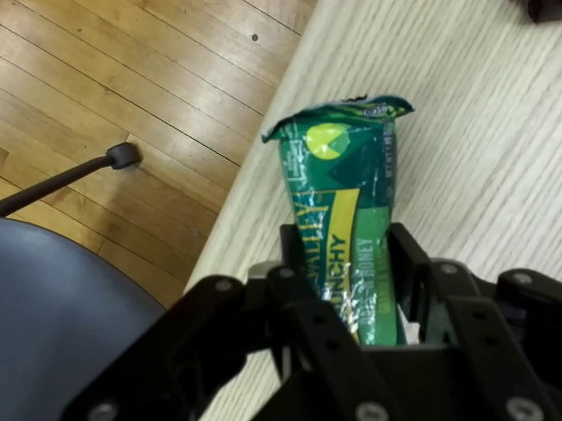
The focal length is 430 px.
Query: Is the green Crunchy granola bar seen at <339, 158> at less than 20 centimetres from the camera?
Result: yes
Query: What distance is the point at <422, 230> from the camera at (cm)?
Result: Close to 20.6 centimetres.
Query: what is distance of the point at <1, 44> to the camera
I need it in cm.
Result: 81.5 centimetres from the camera.
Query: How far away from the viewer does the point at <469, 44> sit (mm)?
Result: It's roughly 189 millimetres from the lens.
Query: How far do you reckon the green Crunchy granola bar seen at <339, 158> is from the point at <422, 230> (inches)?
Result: The distance is about 2.9 inches.
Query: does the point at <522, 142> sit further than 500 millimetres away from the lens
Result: no
